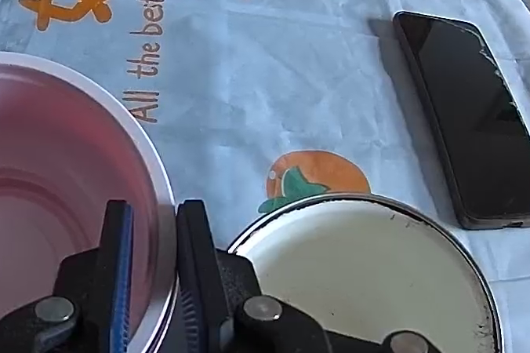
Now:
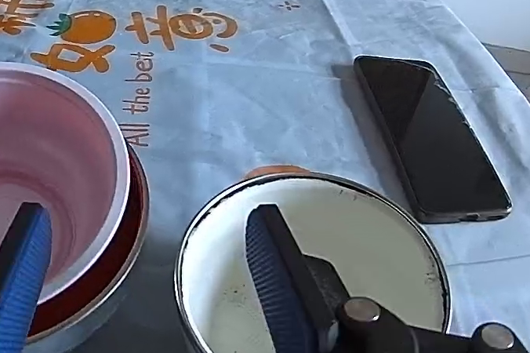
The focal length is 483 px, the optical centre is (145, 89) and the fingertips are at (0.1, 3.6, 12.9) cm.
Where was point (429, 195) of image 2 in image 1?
[474, 196]
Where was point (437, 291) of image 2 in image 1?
[488, 346]
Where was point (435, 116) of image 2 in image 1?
[481, 93]
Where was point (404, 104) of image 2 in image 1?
[448, 76]
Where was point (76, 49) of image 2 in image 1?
out of view
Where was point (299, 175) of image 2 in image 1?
[344, 190]
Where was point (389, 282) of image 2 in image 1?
[434, 324]
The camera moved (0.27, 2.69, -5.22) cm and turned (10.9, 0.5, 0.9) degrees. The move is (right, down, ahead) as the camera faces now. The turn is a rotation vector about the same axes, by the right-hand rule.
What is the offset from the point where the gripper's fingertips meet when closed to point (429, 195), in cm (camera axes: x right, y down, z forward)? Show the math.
In image 1: (474, 196)
Lens distortion: significant, but it mostly cancels in the depth
With the camera's turn undone = (474, 196) rotated by (-10.9, -0.5, -0.9) degrees = (491, 291)
Parallax in y = 291 - 195 = 96 px
Pixels from centre = 291 - 89 = 202 px
Depth = (focal length * move down - pixels from centre * move ahead) / parallax = (483 * 2.69 - 202 * (-5.22)) / 96 = (1299.27 - (-1054.44)) / 96 = 2353.71 / 96 = 24.5 cm
Right of the camera ~ 16.8 cm
Down from the camera ~ 6.3 cm
From the fingertips = (right, down, depth) - fingertips = (16.8, 6.3, 24.5) - (0.1, 3.6, 12.9) = (16.7, 2.7, 11.6) cm
Between the fingers? no
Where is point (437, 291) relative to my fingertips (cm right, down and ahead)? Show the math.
In image 1: (488, 346)
Lens distortion: too large to triangulate
Depth ~ 14.7 cm
Right of the camera ~ 11.1 cm
Down from the camera ~ 7.7 cm
From the fingertips = (right, down, depth) - fingertips = (11.1, 7.7, 14.7) - (0.1, 3.6, 12.9) = (11.0, 4.1, 1.8) cm
Between the fingers? no
